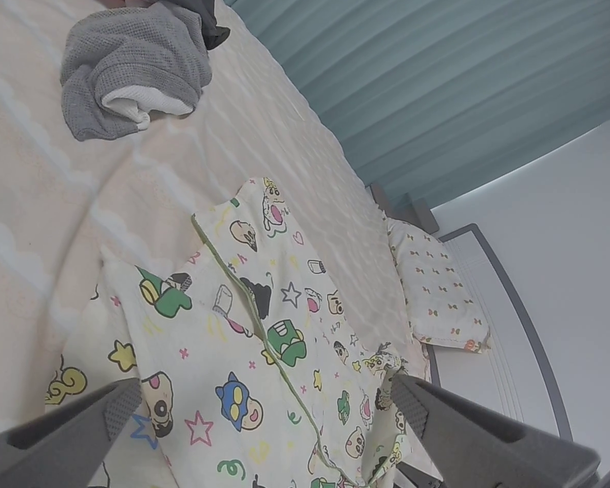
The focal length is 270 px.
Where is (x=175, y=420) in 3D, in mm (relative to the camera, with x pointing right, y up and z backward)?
(-83, -119, -143)

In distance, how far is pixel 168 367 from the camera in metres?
0.153

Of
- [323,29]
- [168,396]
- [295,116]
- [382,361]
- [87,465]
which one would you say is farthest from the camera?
[323,29]

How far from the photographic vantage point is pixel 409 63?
3.969 ft

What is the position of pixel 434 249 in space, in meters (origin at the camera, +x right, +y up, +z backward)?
(0.638, -0.026, -1.266)

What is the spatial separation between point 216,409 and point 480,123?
1.835 m

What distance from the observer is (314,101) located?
1.381 metres

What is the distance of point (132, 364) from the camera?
5.50 inches

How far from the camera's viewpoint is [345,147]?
5.117ft

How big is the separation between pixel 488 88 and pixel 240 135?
1566mm

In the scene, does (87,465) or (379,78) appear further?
(379,78)

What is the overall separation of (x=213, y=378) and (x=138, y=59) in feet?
0.928

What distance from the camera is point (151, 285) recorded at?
15.9cm

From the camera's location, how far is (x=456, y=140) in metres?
1.464

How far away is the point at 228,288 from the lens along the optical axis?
0.241 m

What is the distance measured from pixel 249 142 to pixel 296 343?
1.095ft

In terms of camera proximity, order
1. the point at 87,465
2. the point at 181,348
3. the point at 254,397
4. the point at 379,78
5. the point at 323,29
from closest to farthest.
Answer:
the point at 87,465 < the point at 181,348 < the point at 254,397 < the point at 323,29 < the point at 379,78

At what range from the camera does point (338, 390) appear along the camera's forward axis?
33.6cm

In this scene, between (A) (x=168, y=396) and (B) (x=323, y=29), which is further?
(B) (x=323, y=29)

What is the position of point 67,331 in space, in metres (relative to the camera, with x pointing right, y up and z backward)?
(-0.139, -0.052, -0.114)

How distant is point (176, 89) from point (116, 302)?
24.1 cm

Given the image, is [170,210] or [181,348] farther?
[170,210]

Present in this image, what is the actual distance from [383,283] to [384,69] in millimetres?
1135
